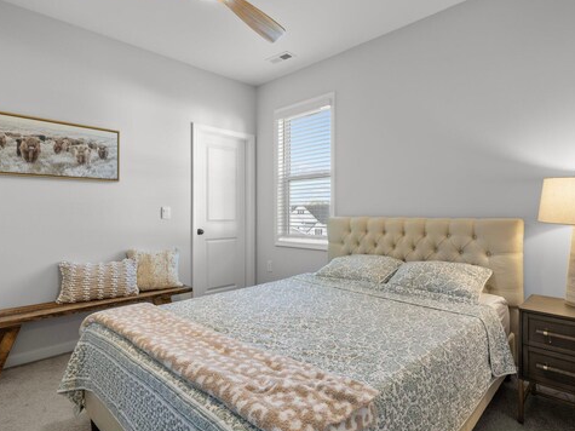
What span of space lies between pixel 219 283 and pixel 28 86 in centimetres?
251

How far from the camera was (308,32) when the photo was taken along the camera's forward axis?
3017 millimetres

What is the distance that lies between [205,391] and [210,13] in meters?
2.79

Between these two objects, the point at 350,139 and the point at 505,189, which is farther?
the point at 350,139

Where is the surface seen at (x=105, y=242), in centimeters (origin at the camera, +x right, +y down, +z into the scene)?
(-164, 25, 325)

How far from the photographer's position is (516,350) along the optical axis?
2.14 m

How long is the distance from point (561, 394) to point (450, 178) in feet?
5.29

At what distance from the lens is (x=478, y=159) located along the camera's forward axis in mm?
2450

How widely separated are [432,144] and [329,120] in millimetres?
1208

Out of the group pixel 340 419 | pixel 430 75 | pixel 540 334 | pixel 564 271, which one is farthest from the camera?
pixel 430 75

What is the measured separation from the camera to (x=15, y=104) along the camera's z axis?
2.83m

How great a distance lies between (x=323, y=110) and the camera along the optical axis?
12.0 ft

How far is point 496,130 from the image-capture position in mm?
2365

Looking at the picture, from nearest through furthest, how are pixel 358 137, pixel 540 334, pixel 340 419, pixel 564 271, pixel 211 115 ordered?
pixel 340 419, pixel 540 334, pixel 564 271, pixel 358 137, pixel 211 115

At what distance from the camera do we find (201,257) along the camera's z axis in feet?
12.8

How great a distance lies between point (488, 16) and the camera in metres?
2.41

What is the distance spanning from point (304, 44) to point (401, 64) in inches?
36.4

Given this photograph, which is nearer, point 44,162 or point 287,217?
point 44,162

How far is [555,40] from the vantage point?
2.11m

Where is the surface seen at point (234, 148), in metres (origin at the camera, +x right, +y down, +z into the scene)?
(-0.63, -0.82, 4.24)

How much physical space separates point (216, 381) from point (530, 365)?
1.75 metres

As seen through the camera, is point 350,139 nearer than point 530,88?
No

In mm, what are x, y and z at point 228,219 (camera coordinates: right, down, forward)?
(-697, 53, 4179)
